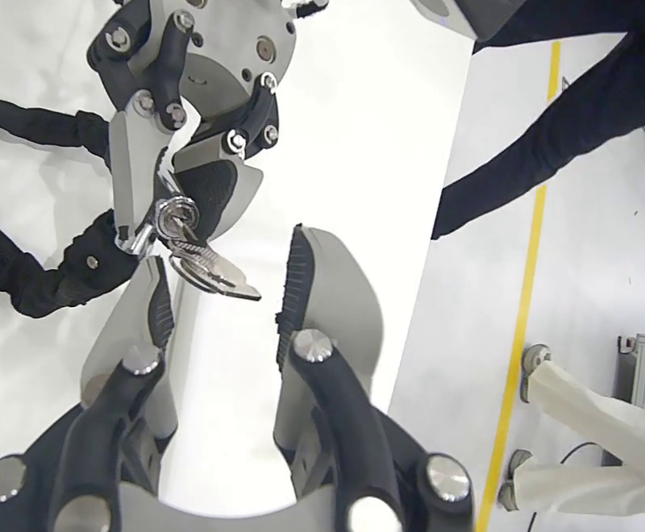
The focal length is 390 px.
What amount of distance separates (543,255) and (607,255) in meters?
0.808

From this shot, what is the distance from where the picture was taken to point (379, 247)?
1.468 ft

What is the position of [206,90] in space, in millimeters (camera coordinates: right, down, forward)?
(-51, -77, 161)

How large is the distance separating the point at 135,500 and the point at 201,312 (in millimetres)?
246

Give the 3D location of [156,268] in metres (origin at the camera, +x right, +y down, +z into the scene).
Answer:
(-0.048, 0.001, 0.103)

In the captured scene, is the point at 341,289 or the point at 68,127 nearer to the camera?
the point at 341,289

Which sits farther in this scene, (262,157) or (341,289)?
(262,157)

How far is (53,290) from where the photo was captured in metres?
0.225

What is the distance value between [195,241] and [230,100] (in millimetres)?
67

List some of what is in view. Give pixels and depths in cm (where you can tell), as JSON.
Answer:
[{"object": "key", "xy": [218, 282]}, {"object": "lock", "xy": [172, 219], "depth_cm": 13.7}]

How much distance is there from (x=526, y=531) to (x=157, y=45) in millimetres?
2499

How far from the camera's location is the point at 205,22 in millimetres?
141

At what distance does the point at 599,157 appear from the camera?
2488 mm

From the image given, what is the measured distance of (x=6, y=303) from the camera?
0.767 feet

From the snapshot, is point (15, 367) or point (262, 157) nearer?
point (15, 367)

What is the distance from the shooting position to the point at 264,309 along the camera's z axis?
0.325 meters

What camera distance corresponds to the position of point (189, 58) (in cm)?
14.2

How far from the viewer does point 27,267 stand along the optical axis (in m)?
0.231
